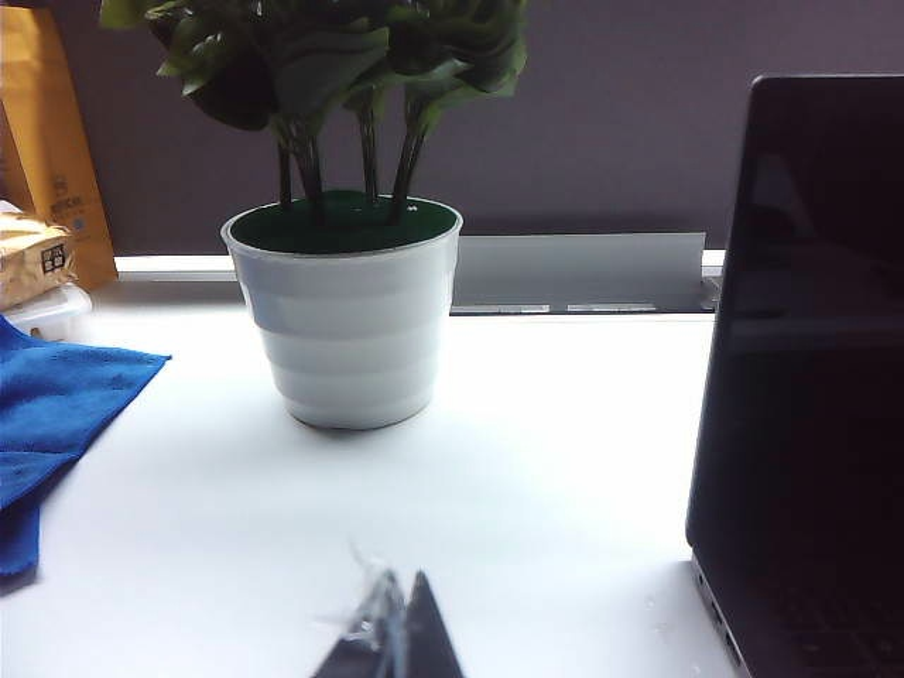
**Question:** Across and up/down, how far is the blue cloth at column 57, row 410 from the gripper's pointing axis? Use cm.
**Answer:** 27.3 to the left, 17.7 down

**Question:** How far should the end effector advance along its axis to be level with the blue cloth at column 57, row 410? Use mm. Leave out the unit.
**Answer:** 297

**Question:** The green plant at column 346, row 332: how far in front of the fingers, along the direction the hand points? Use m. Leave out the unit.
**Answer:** 0.280

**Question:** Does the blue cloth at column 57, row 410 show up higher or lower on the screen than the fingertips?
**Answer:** higher

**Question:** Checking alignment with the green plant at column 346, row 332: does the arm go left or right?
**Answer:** left

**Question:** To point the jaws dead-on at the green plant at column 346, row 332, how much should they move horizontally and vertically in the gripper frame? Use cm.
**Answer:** 6.5 to the left, 10.6 down

